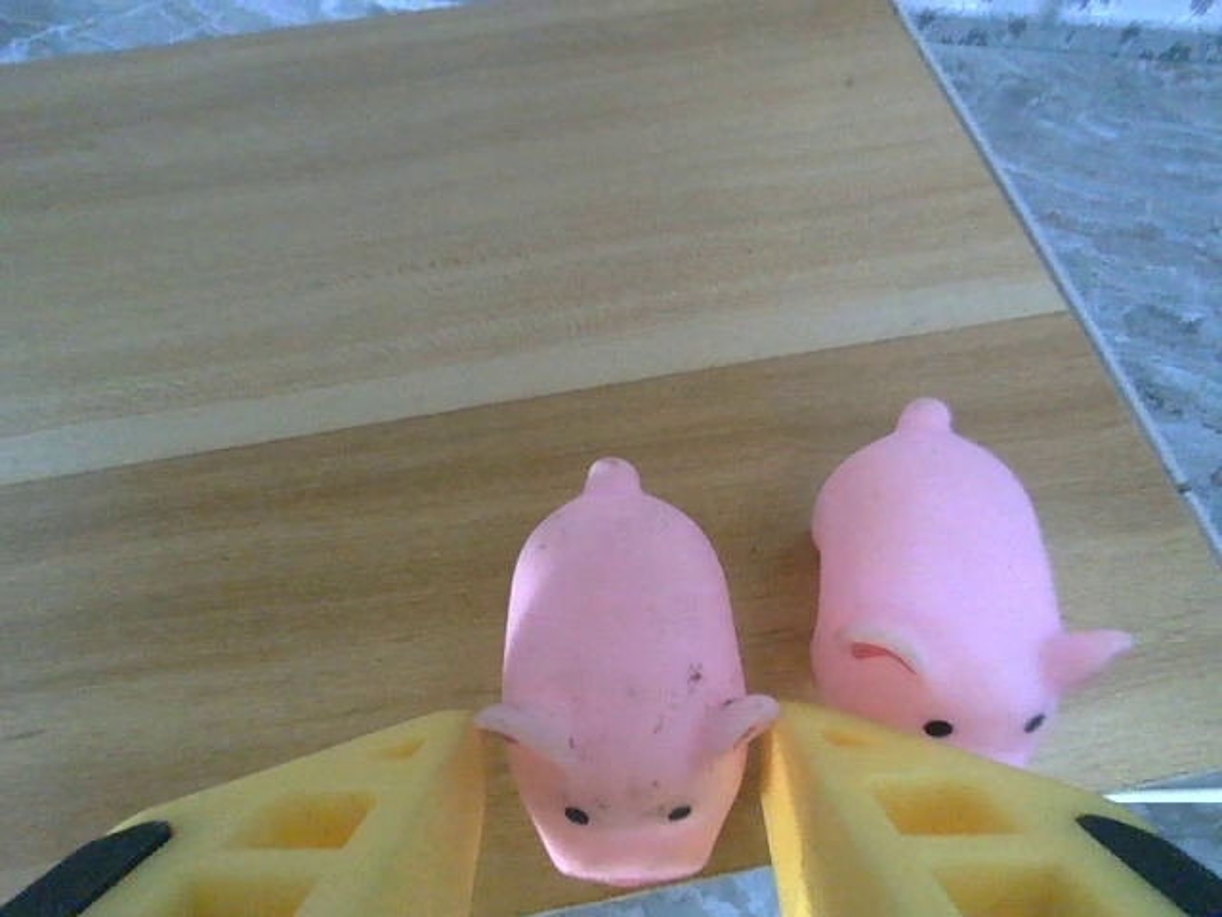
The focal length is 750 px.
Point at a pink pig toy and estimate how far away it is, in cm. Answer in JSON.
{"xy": [625, 717], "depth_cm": 7.9}
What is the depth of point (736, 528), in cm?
12.0
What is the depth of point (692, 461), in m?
0.126
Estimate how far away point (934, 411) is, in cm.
10.2
